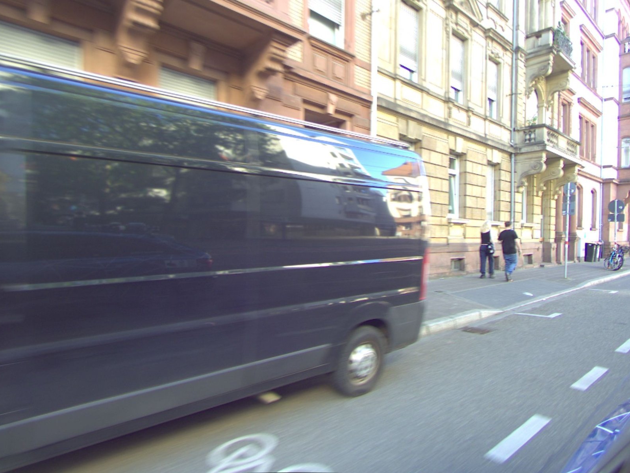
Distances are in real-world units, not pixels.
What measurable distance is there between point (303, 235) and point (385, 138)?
155 centimetres

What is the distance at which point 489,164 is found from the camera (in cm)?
1465

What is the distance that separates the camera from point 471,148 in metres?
13.3

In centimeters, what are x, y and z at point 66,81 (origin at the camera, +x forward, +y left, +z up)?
(208, 138, 82)

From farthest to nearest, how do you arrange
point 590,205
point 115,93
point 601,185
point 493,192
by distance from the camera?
1. point 601,185
2. point 590,205
3. point 493,192
4. point 115,93

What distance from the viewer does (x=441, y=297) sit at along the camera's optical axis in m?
8.61

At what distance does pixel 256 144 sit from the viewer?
9.42 feet

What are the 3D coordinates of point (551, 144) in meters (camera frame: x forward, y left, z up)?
(15.03, -8.79, 3.28)

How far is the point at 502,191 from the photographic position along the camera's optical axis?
15.2m

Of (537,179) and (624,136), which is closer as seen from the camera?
(537,179)

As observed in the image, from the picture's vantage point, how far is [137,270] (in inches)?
89.9

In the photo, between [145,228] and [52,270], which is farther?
[145,228]

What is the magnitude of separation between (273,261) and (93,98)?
156 centimetres

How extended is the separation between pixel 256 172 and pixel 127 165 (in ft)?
3.05

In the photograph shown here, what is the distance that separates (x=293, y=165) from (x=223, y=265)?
3.13 ft

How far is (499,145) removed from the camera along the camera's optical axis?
582 inches

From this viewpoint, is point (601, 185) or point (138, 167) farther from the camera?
point (601, 185)

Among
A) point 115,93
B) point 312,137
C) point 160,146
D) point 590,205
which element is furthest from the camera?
point 590,205

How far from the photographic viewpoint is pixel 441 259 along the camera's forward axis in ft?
39.7

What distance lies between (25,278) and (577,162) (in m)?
21.1

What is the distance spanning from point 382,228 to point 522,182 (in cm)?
1425

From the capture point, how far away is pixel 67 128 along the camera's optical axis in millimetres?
2048

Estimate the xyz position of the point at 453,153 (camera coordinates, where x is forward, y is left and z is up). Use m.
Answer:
(13.21, -4.56, 2.66)
